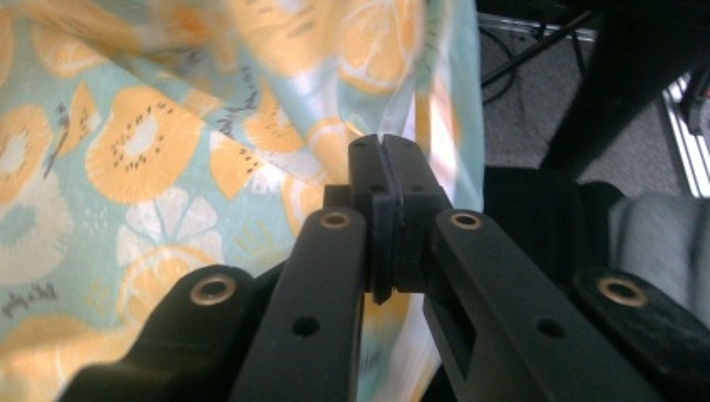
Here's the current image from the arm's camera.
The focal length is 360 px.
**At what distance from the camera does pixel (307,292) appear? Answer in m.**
0.06m

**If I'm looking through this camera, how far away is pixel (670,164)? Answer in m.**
1.05m

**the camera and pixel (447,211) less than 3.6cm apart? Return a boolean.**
False

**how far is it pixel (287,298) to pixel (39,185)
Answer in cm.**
19cm

